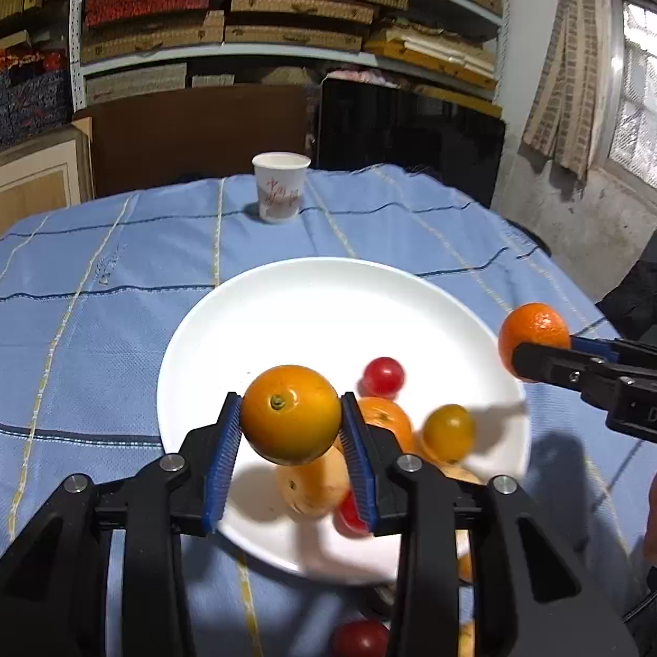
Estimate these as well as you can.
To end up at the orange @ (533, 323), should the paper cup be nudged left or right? right
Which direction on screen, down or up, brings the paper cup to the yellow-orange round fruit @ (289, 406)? down
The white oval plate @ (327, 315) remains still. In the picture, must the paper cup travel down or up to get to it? down
